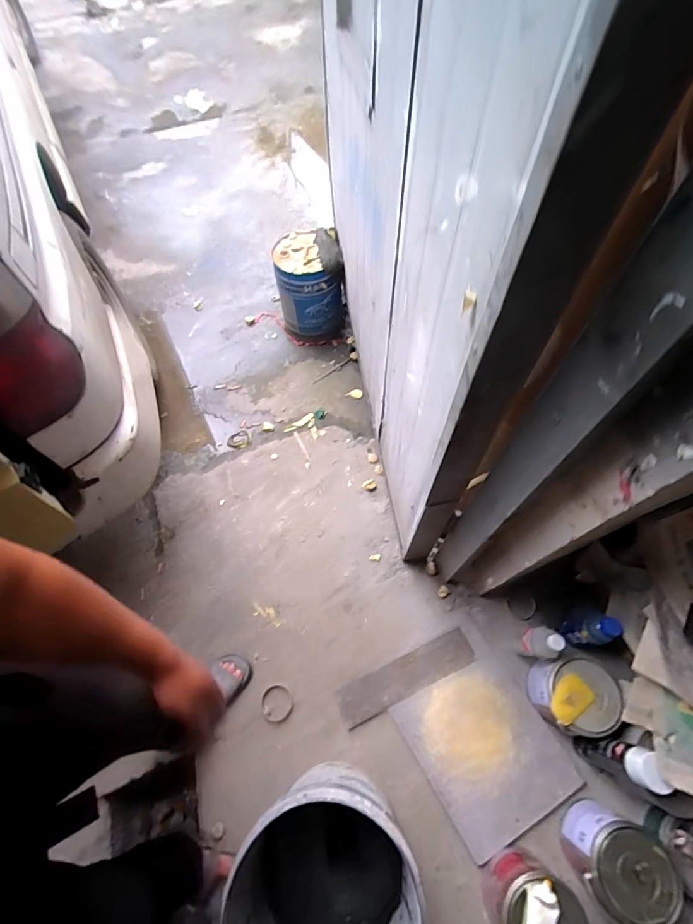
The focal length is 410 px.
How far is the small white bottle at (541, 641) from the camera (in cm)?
100.3
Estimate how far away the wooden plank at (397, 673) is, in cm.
106.6
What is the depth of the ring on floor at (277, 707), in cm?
105.0
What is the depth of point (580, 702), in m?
0.895
